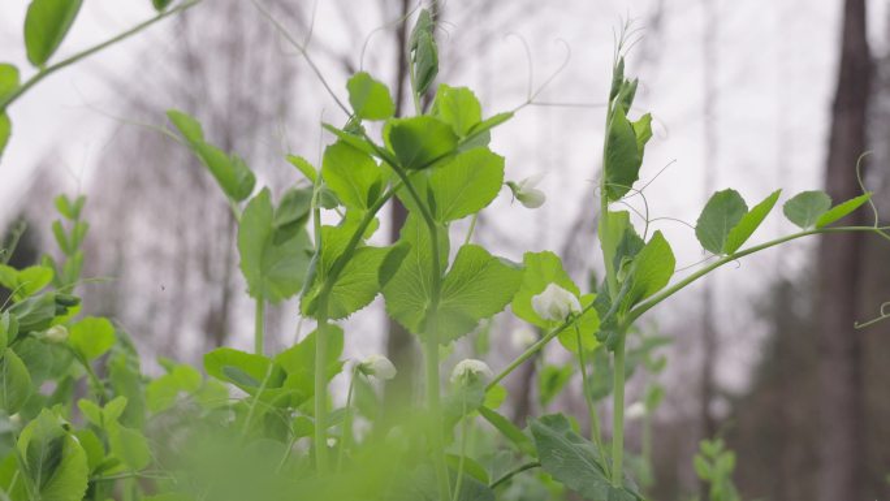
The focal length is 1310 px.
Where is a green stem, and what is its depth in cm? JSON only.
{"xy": [734, 258], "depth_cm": 81.1}
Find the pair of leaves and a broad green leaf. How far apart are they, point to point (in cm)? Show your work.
Pair of leaves: at (458, 285), depth ≈ 78.3 cm
Broad green leaf: at (414, 275), depth ≈ 76.5 cm
Offset in the image plane ≈ 2.7 cm
Depth offset = 78.3 − 76.5 = 1.8 cm
Distance = √(offset in the image plane² + depth offset²) = √(2.7² + 1.8²) = 3.2 cm
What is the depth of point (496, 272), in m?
0.780
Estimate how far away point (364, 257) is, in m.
0.755
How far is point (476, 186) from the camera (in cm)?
75.2
